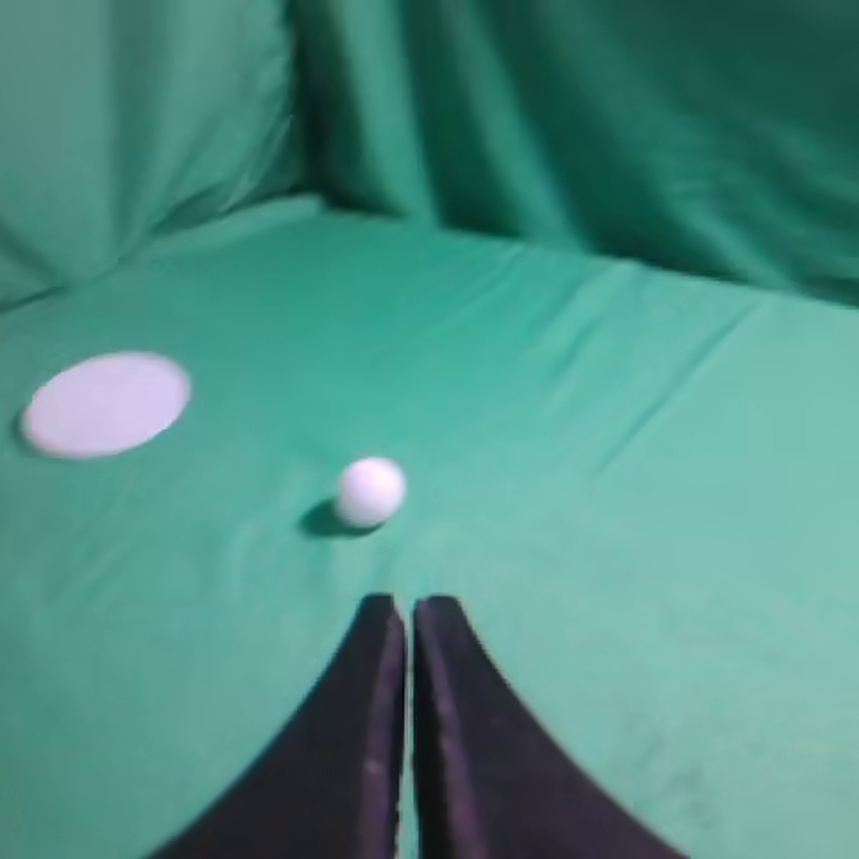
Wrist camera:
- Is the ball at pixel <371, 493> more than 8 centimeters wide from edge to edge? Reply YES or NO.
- NO.
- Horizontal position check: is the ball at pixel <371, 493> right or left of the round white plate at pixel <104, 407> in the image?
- Right.
